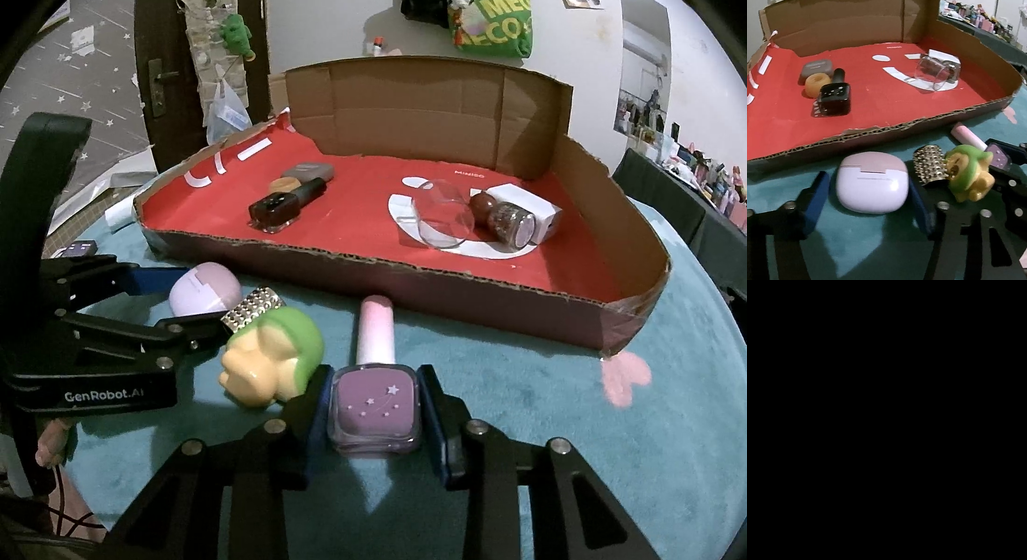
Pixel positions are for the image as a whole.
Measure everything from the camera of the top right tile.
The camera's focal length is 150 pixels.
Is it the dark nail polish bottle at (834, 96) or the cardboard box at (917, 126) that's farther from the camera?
the dark nail polish bottle

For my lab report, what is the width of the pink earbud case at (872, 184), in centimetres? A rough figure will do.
5 cm

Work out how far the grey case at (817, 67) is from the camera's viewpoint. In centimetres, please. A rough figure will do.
20 cm

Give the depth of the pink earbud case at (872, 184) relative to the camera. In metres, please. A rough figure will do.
0.09 m

